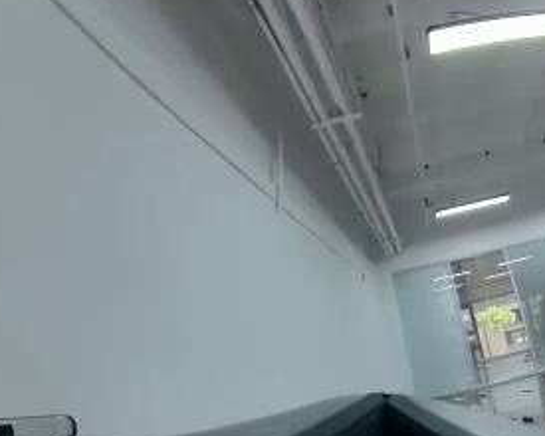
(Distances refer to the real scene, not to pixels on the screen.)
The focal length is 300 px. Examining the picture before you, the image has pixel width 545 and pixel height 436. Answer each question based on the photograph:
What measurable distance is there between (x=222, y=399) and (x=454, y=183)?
497.1 cm

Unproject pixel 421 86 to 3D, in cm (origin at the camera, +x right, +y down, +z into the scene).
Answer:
(148.3, -147.4, 281.0)

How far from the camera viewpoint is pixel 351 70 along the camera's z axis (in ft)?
9.078

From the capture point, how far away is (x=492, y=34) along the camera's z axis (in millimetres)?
1390

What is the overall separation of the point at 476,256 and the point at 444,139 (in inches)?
89.05

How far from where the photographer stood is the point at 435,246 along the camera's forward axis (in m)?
4.693

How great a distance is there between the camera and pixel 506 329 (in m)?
3.615

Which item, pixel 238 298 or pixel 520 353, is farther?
pixel 520 353

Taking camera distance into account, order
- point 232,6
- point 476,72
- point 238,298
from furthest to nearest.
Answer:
1. point 476,72
2. point 232,6
3. point 238,298

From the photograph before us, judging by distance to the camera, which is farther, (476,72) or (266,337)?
(476,72)

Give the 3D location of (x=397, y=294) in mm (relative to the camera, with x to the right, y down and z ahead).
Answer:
(2130, 1352, 4798)

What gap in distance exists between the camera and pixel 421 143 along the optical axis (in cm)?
368.5

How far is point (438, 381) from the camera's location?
3.926 meters

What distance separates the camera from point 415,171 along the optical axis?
425.8 cm

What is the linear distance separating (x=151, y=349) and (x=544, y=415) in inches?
126.29

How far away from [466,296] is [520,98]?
3.307 meters

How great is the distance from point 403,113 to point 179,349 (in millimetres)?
3329

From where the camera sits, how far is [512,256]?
3925 millimetres

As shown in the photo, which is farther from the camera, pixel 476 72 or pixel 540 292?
pixel 540 292

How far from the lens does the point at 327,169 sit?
3.701 metres

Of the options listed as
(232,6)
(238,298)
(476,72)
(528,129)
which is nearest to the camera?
(238,298)

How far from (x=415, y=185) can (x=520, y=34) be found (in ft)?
11.432

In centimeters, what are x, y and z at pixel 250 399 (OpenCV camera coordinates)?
(-14.6, 80.7, 126.8)
